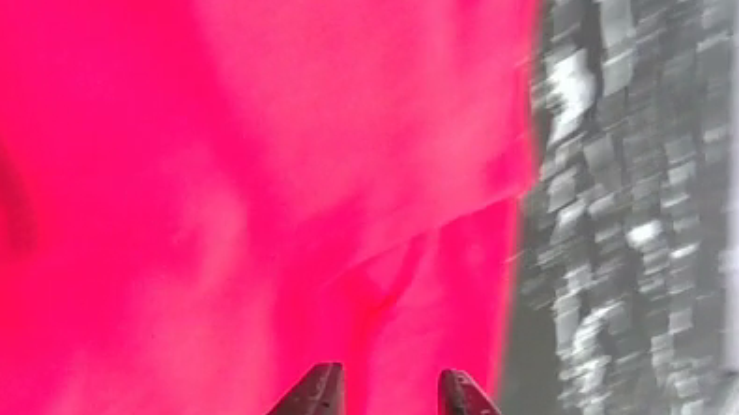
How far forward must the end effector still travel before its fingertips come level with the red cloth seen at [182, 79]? 7.5 cm
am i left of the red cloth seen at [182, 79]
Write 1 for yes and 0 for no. 0
